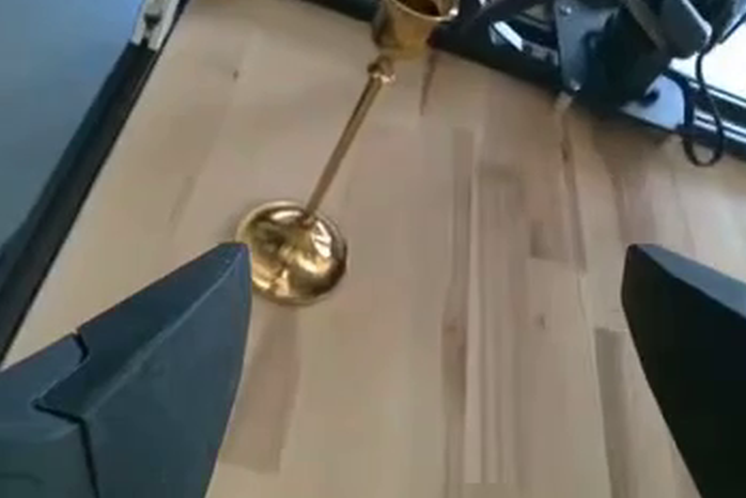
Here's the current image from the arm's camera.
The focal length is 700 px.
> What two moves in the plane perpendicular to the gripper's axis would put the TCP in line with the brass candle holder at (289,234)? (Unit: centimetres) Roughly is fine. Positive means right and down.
(-7, 13)
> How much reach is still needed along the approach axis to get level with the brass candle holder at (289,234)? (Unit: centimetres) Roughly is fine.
27
